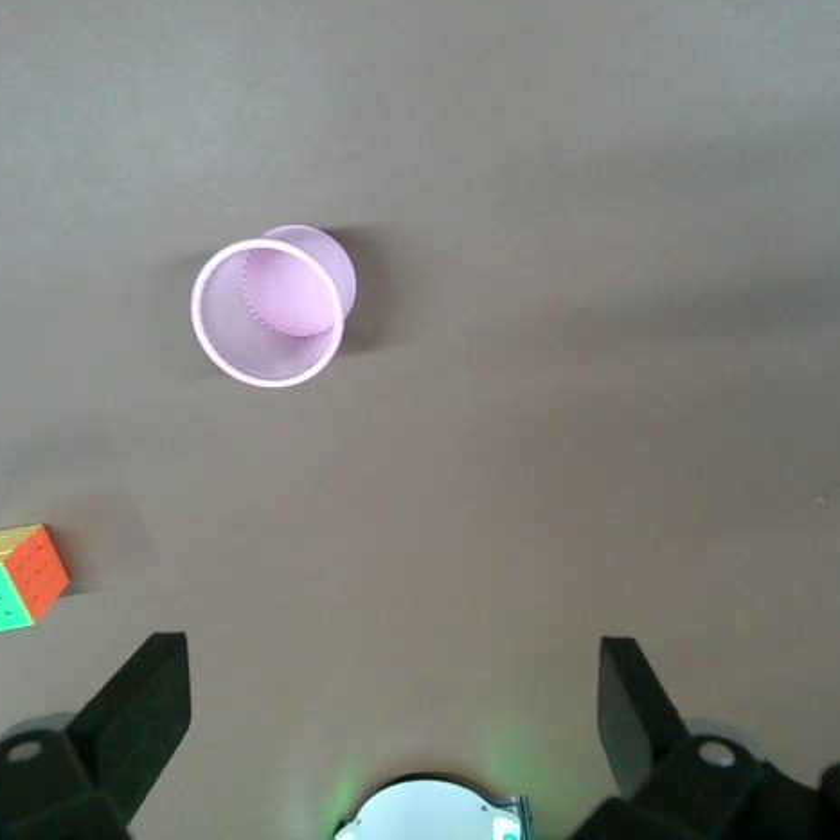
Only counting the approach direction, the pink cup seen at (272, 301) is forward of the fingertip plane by 33.9 cm.
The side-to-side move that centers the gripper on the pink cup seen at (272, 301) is 10.8 cm left.
